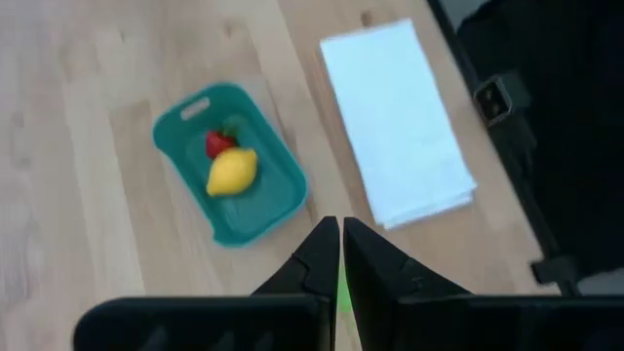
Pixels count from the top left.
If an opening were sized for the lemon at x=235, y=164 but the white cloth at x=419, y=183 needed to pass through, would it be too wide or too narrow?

too narrow

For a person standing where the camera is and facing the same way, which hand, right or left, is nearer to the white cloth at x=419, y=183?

right

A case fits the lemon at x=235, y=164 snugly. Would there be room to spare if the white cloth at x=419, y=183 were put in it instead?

no

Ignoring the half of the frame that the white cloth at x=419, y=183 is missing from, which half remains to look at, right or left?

right

